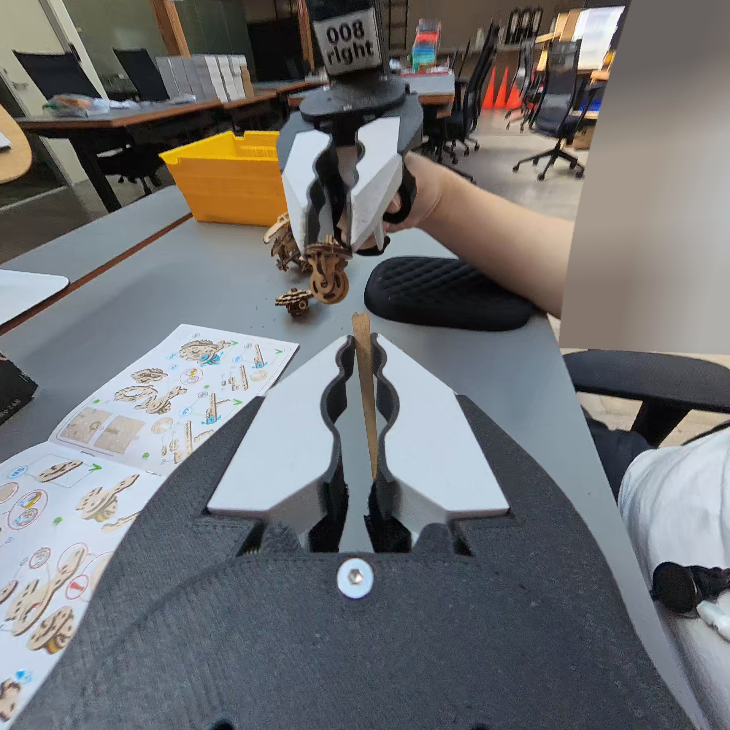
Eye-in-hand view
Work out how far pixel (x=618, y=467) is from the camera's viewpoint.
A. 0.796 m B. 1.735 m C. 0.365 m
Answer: C
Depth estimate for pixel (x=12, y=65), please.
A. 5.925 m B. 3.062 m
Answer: B
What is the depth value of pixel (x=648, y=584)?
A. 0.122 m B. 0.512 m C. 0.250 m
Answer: C
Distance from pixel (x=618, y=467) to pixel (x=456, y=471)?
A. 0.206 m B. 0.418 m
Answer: B
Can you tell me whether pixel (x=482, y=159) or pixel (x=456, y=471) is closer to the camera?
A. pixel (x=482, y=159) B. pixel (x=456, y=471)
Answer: B
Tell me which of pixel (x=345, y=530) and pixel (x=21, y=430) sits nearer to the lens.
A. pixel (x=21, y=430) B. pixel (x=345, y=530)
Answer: B
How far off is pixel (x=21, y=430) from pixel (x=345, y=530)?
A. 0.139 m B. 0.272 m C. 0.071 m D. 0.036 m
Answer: B
